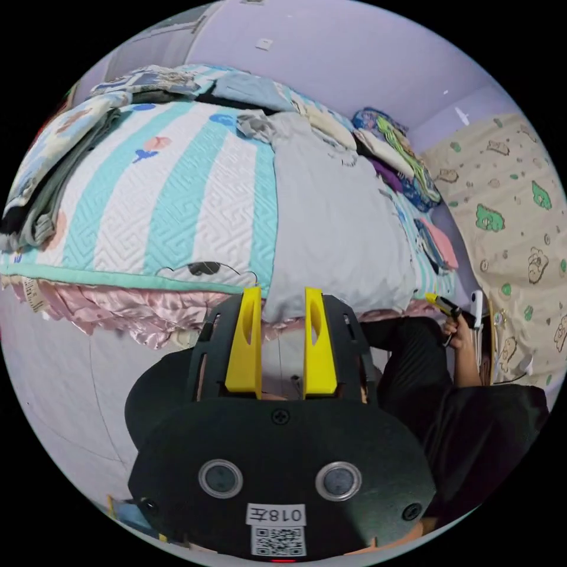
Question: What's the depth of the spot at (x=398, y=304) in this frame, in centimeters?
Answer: 51.7

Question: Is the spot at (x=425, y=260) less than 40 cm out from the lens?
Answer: No

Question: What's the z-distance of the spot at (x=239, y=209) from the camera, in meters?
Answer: 0.247

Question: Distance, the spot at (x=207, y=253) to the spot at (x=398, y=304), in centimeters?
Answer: 61.0

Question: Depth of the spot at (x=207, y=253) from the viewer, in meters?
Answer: 0.220

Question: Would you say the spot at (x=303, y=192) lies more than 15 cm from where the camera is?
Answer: Yes

